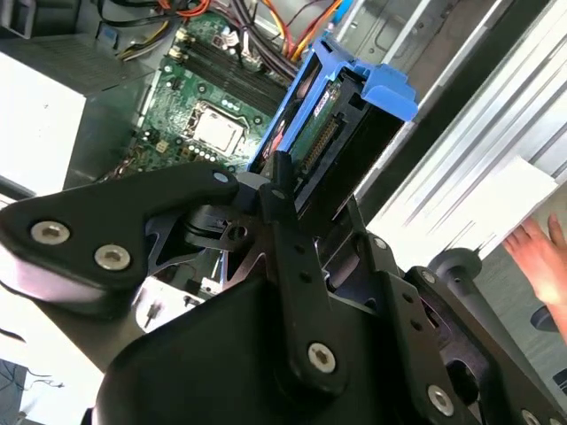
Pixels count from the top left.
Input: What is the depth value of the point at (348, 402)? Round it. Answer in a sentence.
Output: It's about 3 in away.
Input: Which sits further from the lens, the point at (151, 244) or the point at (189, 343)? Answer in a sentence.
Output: The point at (151, 244) is deeper.
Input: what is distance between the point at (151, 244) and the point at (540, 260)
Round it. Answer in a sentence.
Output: They're about 31 in apart.
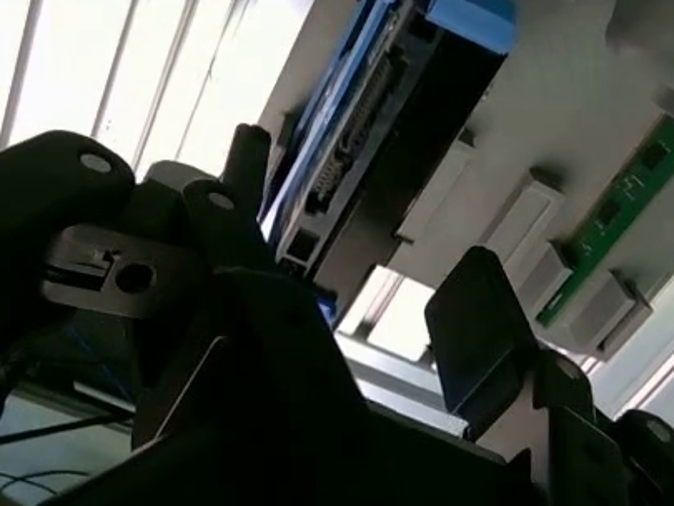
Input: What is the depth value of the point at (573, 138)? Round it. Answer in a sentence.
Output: It's about 11 in away.
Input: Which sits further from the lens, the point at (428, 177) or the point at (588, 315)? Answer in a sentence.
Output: The point at (588, 315) is deeper.
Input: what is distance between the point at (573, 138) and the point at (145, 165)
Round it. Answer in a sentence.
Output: They're about 8 in apart.
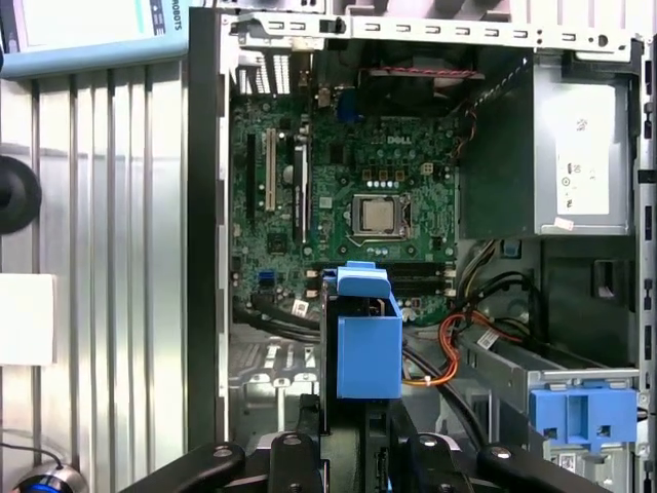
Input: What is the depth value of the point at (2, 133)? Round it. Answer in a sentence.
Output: It's about 17 in away.
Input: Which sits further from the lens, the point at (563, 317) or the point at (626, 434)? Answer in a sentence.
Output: The point at (563, 317) is deeper.
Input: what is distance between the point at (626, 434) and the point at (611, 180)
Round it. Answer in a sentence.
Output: They're about 8 in apart.
